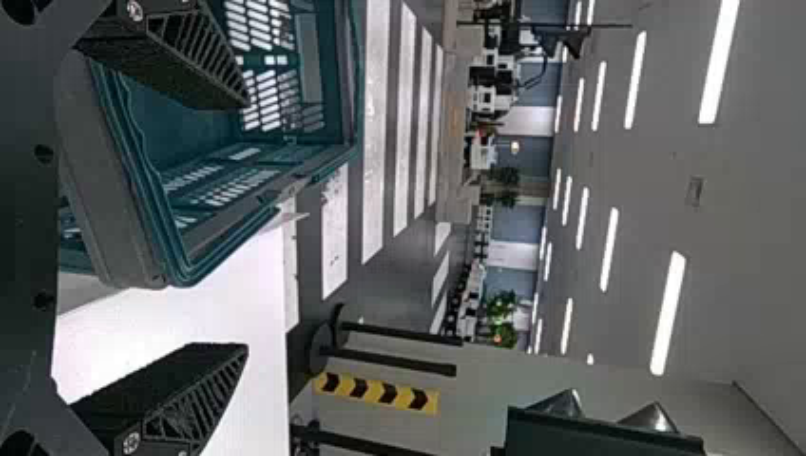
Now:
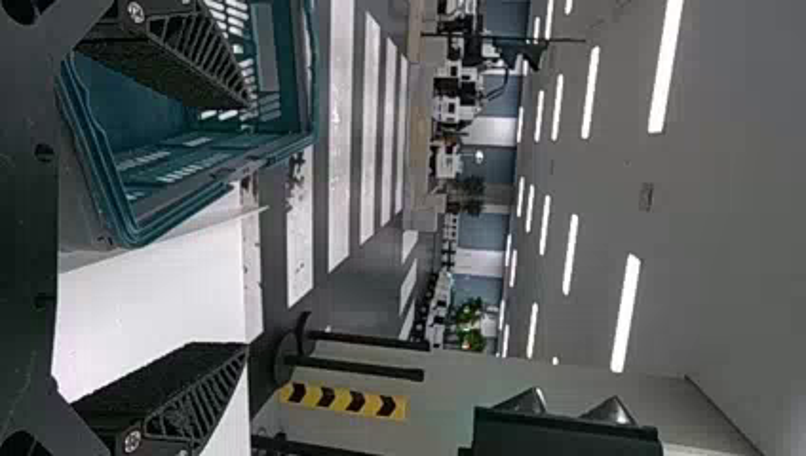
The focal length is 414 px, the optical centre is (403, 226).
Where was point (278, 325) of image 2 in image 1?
[313, 317]
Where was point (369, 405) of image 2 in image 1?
[401, 398]
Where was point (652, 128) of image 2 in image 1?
[704, 118]
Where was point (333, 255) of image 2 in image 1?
[367, 247]
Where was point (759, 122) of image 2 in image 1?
out of view
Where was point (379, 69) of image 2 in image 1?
[414, 60]
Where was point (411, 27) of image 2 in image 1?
[447, 16]
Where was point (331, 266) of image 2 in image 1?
[365, 259]
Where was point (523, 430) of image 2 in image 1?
[558, 433]
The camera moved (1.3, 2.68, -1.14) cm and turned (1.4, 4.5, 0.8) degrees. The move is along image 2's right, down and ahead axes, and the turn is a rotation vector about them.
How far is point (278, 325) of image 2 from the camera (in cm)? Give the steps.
In image 1: (313, 317)
Lens distortion: small
Without the rotation = (313, 317) rotated by (-1.4, -4.5, -0.8) degrees = (279, 331)
Shift in y = 331 - 325 = 6 px, too small to triangulate
Estimated depth ≈ 247.5 cm
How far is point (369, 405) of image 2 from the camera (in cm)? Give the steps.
In image 1: (401, 398)
Lens distortion: small
Without the rotation = (401, 398) rotated by (-1.4, -4.5, -0.8) degrees = (371, 411)
Shift in y = 411 - 405 = 6 px, too small to triangulate
Estimated depth ≈ 245.5 cm
